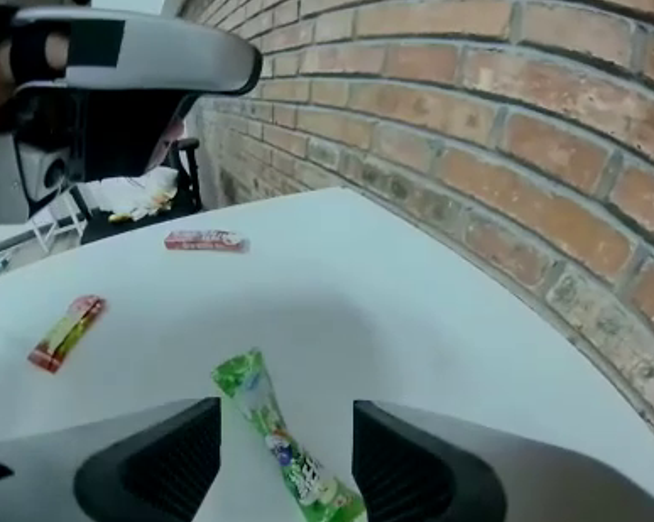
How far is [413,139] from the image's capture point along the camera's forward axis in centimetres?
33.2

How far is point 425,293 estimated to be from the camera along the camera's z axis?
26.0 centimetres

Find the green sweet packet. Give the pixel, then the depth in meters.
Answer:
[294, 472], 0.111 meters

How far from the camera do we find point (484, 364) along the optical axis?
197mm

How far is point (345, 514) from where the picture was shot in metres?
0.100

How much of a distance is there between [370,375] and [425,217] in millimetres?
251

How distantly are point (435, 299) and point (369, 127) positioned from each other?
28.5 cm

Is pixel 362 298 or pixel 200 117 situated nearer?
pixel 362 298

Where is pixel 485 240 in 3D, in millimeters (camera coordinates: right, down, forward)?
(192, -26, 291)

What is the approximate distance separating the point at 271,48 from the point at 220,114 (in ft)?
1.759

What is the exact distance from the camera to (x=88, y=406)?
0.380 ft

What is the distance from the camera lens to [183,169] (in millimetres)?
1151

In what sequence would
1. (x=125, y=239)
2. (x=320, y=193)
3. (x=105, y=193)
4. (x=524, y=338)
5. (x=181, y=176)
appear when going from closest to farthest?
(x=524, y=338)
(x=125, y=239)
(x=320, y=193)
(x=105, y=193)
(x=181, y=176)

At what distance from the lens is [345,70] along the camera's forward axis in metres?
0.380

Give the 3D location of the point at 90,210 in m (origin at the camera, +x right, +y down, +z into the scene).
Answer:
(-1.102, -0.264, 0.901)

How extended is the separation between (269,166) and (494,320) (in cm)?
66.8

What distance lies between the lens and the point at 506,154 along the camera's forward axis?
24.4 centimetres

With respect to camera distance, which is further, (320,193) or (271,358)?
(320,193)

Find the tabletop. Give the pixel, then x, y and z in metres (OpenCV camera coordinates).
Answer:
(310,254), at (-0.019, -0.008, 0.288)
